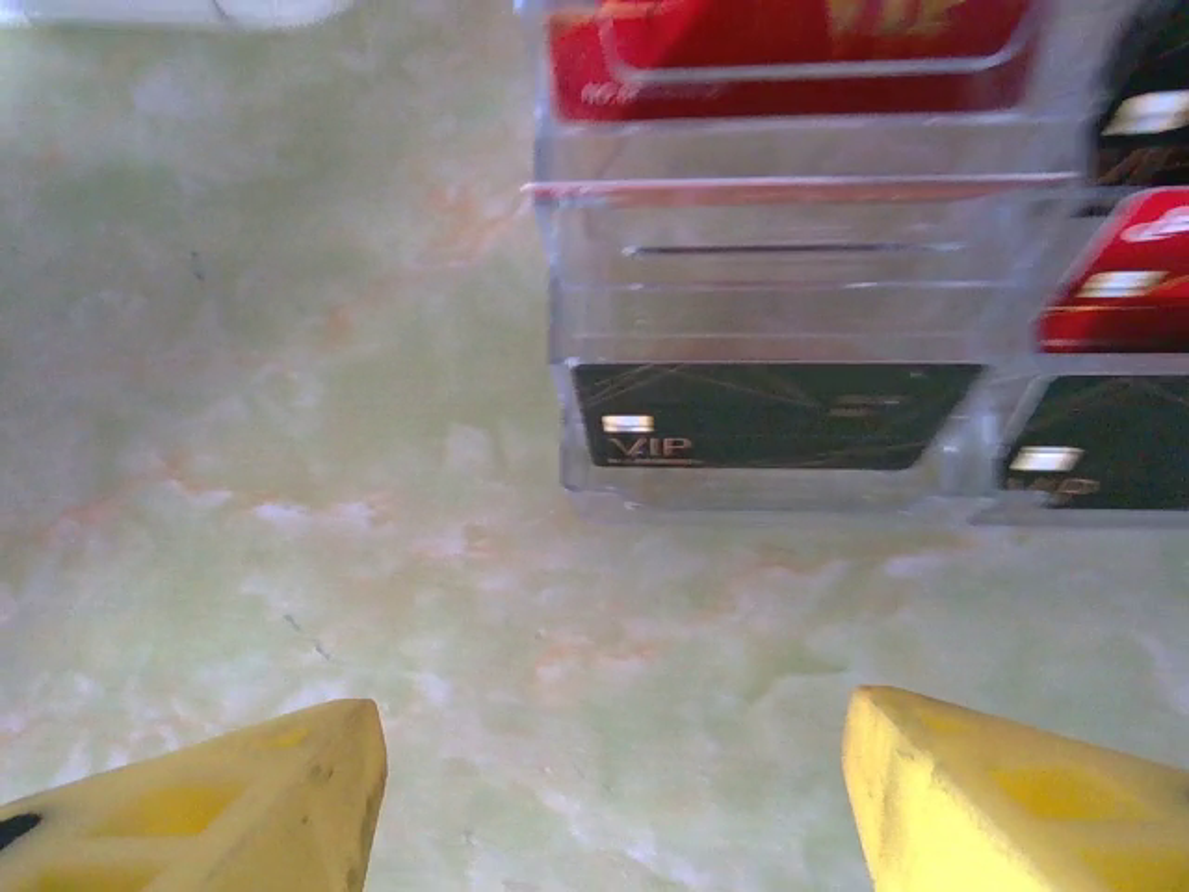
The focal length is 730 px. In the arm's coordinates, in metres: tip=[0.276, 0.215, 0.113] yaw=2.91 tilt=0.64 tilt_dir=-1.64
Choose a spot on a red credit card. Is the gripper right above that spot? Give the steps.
Red credit card: pixel (1124, 301)
Going straight down, the gripper lands at: (657, 657)
Gap right in the image: about 0.103 m
Gap up in the image: about 0.076 m
Image right, in the arm's axes = (cos(yaw), sin(yaw)) = (cos(2.91), sin(2.91)) = (-0.973, 0.230)
Image up, in the arm's axes = (-sin(yaw), cos(yaw)) = (-0.230, -0.973)
Move = gap right * image right + gap up * image up = 0.103 * (-0.973, 0.230) + 0.076 * (-0.230, -0.973) = (-0.118, -0.050) m
Target = tip + move = (0.276, 0.215) + (-0.118, -0.050) = (0.158, 0.165) m
Length of the move = sqrt((-0.118)^2 + (-0.050)^2) = 0.128 m
Lined up (within 0.02 m)? 0.128 >= 0.02, so no
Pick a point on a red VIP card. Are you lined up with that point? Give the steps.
Red VIP card: pixel (634, 60)
Going straight down, the gripper lands at: (657, 657)
Gap right in the image: about 0.004 m
Gap up in the image: about 0.115 m
Image right, in the arm's axes = (cos(yaw), sin(yaw)) = (cos(2.91), sin(2.91)) = (-0.973, 0.230)
Image up, in the arm's axes = (-sin(yaw), cos(yaw)) = (-0.230, -0.973)
Move = gap right * image right + gap up * image up = 0.004 * (-0.973, 0.230) + 0.115 * (-0.230, -0.973) = (-0.030, -0.111) m
Target = tip + move = (0.276, 0.215) + (-0.030, -0.111) = (0.246, 0.104) m
Length of the move = sqrt((-0.030)^2 + (-0.111)^2) = 0.115 m
Lined up (within 0.02 m)? 0.115 >= 0.02, so no
